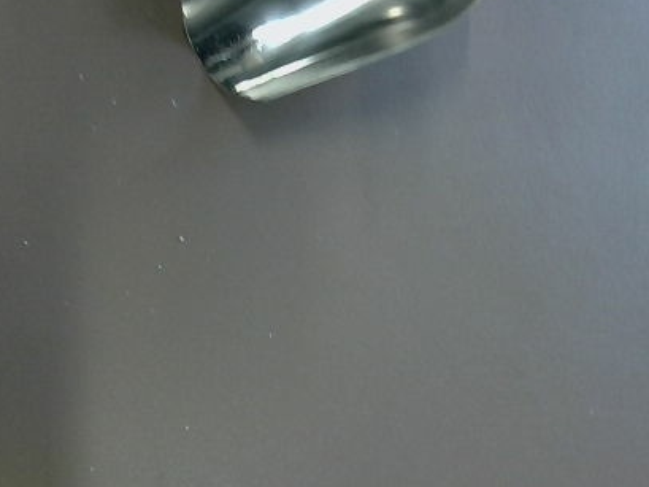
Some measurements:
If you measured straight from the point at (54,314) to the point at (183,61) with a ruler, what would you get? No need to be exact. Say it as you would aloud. Thirteen centimetres
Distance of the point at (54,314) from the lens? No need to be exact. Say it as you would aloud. Thirty-three centimetres
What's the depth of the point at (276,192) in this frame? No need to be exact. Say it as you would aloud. Thirty-four centimetres
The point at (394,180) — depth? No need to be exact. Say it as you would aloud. Thirty-five centimetres
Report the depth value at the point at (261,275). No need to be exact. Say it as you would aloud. Thirty-four centimetres
